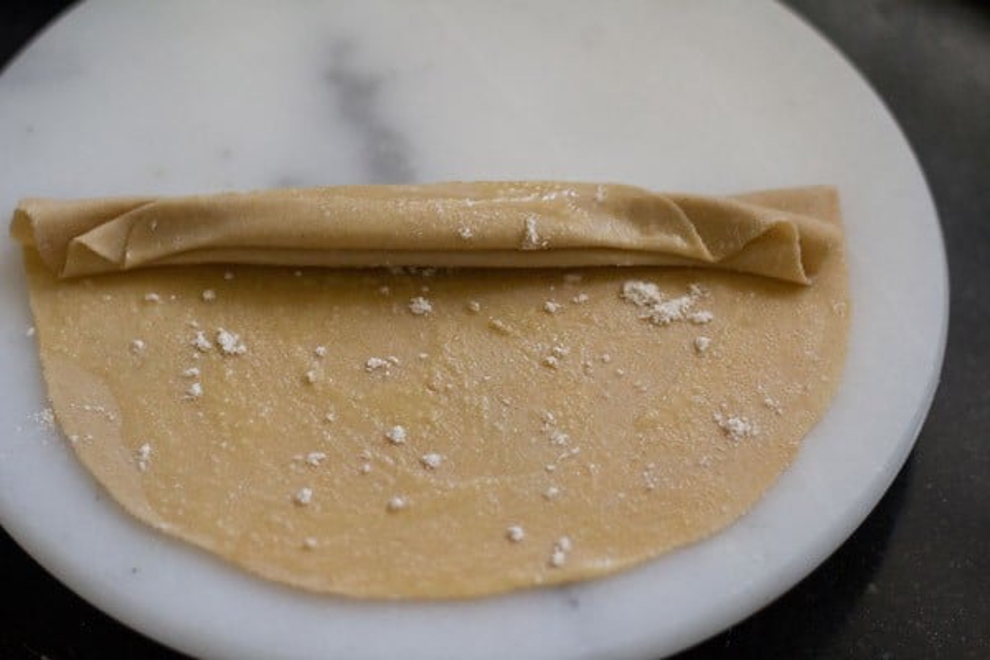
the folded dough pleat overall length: 21.3 cm
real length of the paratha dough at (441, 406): 19.1 cm
